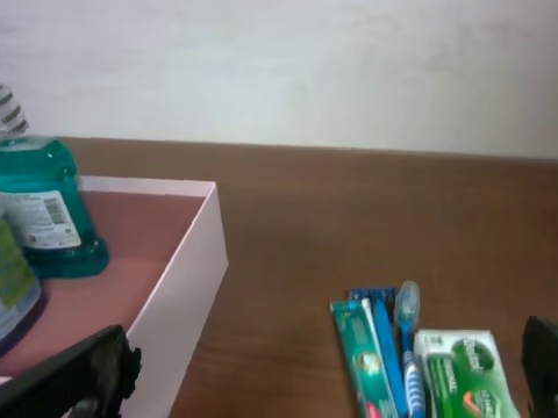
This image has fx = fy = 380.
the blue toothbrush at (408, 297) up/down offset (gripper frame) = Down: 12 cm
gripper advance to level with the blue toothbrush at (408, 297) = 18 cm
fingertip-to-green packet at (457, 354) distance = 19 cm
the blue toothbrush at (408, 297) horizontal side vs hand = Right
